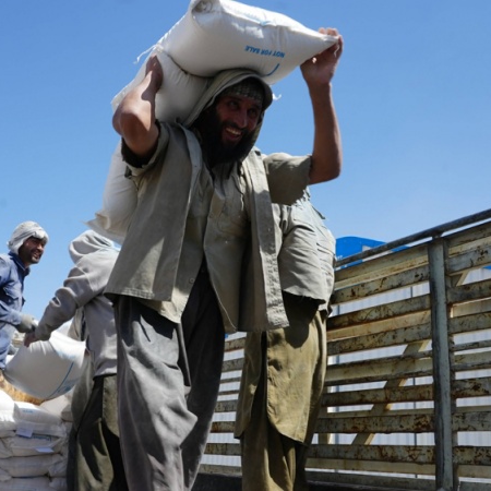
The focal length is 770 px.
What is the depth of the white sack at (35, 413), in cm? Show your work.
Edges: (13, 410), (60, 418)
Actual size: about 37.2 cm
Apparent size = sqrt((60 - 13)^2 + (418 - 410)^2) = 48 px
Depth = focal length * actual size / apparent size = 770 * 37.2 / 48 = 596.8 cm
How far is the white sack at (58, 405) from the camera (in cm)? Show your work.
Edges: (39, 405), (71, 405)
Actual size: about 26.1 cm
Apparent size = 71 - 39 = 32 px
Depth = focal length * actual size / apparent size = 770 * 26.1 / 32 = 628.0 cm
